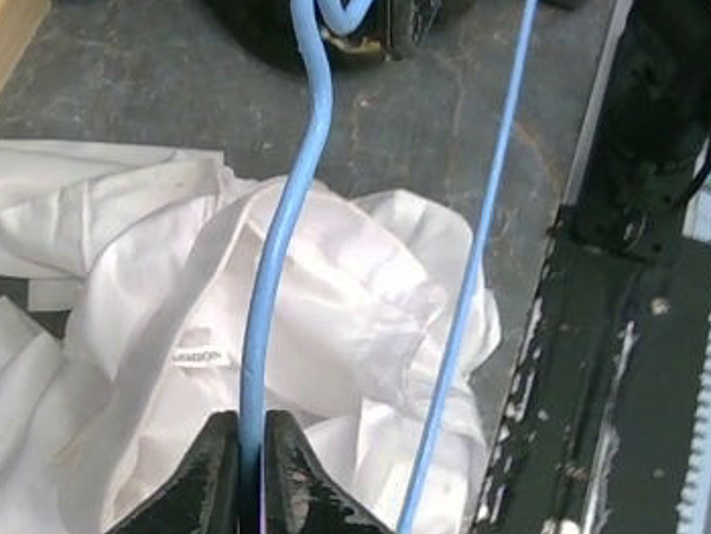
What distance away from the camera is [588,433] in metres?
0.496

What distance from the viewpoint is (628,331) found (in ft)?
1.728

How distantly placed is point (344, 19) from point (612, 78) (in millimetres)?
482

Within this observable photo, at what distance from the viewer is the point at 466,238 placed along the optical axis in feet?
1.626

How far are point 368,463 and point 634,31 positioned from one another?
32.2 centimetres

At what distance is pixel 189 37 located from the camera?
59.4 cm

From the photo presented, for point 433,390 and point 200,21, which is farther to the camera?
point 200,21

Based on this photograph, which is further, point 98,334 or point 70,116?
point 70,116

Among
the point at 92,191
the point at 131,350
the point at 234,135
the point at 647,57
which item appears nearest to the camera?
the point at 131,350

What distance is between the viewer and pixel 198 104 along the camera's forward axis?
1.863ft

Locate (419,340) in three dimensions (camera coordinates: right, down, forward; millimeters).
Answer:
(30, 36, 395)

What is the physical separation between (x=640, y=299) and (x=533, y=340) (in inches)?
3.10

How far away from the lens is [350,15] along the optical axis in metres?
0.152

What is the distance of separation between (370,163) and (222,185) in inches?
6.40

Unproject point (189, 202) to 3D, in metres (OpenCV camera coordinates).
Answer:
(-0.088, -0.034, 0.416)

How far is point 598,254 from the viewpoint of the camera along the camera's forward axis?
55.2cm

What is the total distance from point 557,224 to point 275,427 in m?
0.463

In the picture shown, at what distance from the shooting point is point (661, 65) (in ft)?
1.625

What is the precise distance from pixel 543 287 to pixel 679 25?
0.563ft

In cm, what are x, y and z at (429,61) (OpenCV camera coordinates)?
(5.3, -15.2, 61.1)

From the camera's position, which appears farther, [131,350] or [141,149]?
[141,149]

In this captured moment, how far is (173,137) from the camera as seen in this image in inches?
21.80

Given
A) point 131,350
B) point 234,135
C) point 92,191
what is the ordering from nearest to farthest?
1. point 131,350
2. point 92,191
3. point 234,135
